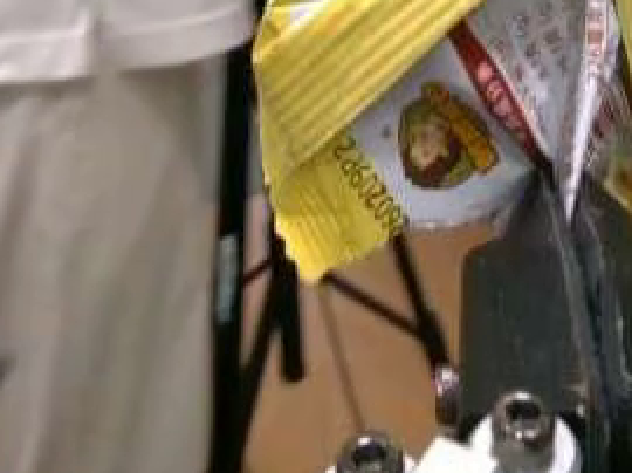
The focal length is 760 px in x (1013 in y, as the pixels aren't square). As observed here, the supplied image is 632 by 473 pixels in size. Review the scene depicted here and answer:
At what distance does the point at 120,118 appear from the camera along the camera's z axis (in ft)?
2.119

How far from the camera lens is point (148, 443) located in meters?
0.742

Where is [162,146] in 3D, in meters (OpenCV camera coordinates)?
(-0.122, -0.057, 0.672)

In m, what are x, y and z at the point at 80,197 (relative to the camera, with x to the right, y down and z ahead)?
(-0.179, -0.024, 0.652)

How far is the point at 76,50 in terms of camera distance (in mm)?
619

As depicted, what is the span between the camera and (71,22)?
621 millimetres

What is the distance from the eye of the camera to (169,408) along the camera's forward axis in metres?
0.745

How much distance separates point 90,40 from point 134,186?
0.093 metres

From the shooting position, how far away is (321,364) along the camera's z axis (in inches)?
72.61

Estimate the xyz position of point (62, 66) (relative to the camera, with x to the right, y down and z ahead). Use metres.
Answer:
(-0.184, -0.096, 0.618)

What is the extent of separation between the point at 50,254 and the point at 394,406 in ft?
3.781

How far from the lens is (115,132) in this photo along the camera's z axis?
647 millimetres

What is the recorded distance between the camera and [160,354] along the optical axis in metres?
0.725

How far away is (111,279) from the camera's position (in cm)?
67.9
